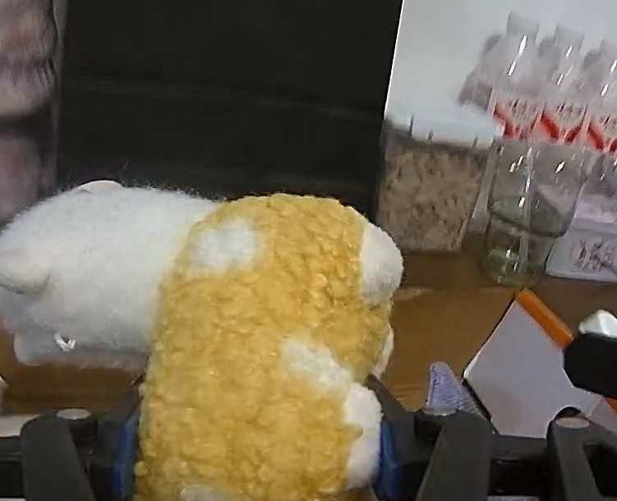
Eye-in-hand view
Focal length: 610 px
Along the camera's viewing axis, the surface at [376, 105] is 478 mm out.
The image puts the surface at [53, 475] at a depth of 77 mm.
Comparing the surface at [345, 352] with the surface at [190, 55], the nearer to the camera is the surface at [345, 352].
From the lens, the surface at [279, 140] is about 482 mm away.
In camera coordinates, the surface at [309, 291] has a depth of 127 mm.
